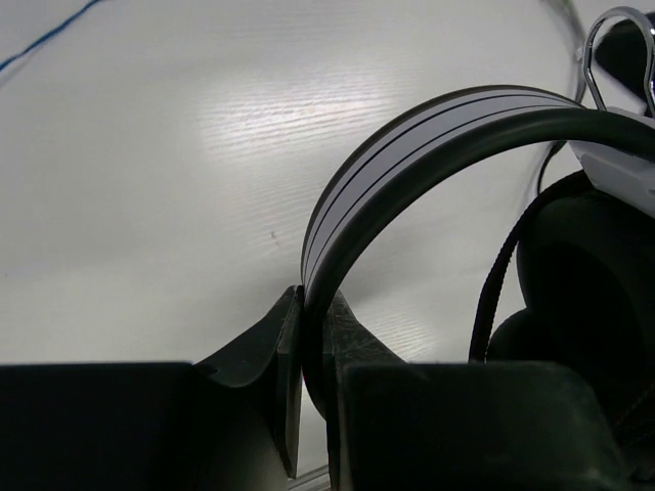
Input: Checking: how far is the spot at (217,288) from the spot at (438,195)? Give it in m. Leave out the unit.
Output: 0.206
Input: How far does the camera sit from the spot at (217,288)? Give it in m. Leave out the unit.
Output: 0.304
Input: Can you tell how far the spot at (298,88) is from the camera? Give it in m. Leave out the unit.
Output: 0.318
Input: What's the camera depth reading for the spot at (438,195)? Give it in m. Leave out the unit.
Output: 0.359
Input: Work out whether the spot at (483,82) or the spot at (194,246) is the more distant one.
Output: spot at (483,82)
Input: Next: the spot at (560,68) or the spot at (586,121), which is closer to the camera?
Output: spot at (586,121)
